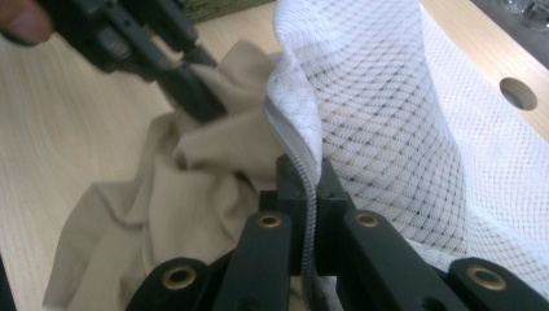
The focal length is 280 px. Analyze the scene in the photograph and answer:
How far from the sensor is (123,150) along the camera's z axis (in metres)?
0.227

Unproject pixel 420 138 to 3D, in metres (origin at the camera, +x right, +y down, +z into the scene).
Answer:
(0.067, -0.008, 0.129)

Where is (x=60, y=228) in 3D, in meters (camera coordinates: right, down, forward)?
(-0.151, 0.052, 0.197)

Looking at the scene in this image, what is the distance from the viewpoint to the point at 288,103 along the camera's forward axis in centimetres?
8.9

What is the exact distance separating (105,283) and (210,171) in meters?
0.096

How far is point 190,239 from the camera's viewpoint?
17.9cm

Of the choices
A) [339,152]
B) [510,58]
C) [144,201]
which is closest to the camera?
[339,152]

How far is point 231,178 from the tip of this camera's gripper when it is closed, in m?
0.102

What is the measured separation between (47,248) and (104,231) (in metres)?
0.037

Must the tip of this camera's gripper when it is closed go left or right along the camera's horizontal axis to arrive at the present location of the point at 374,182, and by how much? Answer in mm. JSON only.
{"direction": "right", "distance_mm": 34}

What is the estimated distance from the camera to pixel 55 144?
0.220 m

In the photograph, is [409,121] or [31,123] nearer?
[409,121]

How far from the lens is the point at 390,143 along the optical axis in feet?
0.402

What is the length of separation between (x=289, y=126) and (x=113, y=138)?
198mm

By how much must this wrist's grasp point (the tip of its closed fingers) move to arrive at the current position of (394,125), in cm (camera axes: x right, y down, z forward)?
(4.5, -2.0, 1.4)

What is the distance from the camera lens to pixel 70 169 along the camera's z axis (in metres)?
0.214

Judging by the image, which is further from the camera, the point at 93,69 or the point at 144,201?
the point at 93,69

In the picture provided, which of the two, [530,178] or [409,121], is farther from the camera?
[530,178]

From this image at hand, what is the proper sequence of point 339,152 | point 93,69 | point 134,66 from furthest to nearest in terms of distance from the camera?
point 93,69 > point 134,66 > point 339,152

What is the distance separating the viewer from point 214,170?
0.204 meters

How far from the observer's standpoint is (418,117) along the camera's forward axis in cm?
13.0

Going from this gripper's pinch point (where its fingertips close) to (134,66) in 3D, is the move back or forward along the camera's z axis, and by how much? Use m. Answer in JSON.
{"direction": "forward", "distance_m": 0.040}

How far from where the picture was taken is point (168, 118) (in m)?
0.240

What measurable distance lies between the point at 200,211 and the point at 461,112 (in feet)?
0.899

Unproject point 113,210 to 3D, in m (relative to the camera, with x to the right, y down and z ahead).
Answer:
(-0.118, 0.040, 0.205)

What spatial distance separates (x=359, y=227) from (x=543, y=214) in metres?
0.279
